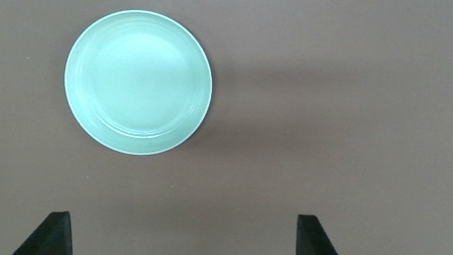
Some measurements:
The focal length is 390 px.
[request] Looking at this wrist-camera photo, should the end effector go up or down to be pointed right at the pale mint-green round plate at x=139, y=87?
[reply] up
[request] What's the forward offset of the pale mint-green round plate at x=139, y=87 from the fingertips along the tool axis?
[reply] 37.5 centimeters
[request] State the lateral offset of the pale mint-green round plate at x=139, y=87 with respect to the gripper tips.
[reply] left: 8.9 centimeters
